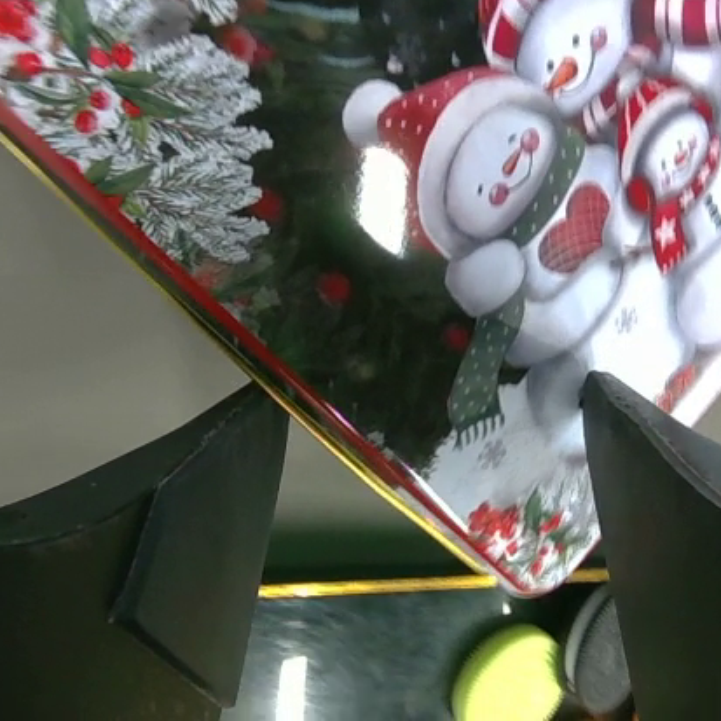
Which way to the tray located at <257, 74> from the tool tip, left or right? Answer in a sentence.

Compared with the jaws, the tray located at <257, 74> is off to the left.

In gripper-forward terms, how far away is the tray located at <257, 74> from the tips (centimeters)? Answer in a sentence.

Only counting the approach direction, the tray located at <257, 74> is forward of the fingertip plane by 0.9 cm.

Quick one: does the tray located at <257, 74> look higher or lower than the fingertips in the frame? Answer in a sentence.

In the frame, the tray located at <257, 74> appears higher than the fingertips.

